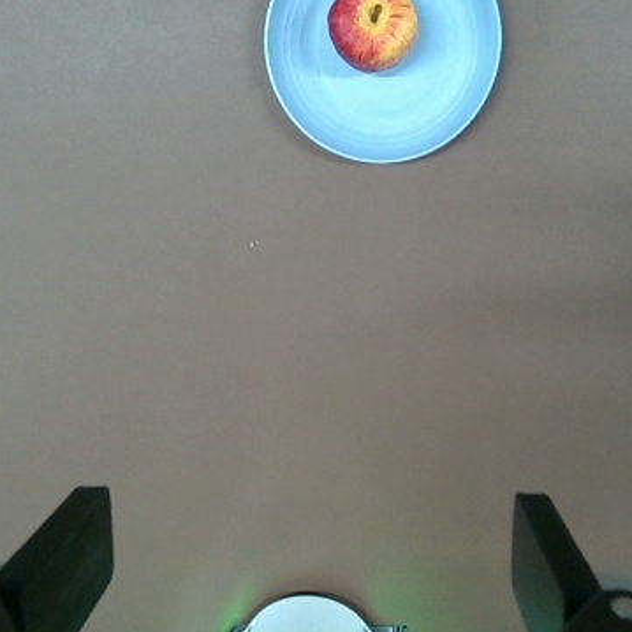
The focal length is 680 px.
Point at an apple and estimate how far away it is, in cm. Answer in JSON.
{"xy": [372, 20], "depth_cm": 52.9}
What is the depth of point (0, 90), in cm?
61.0
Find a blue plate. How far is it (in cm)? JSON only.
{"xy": [398, 113], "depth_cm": 60.0}
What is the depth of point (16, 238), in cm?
64.5
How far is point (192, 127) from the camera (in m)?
0.615
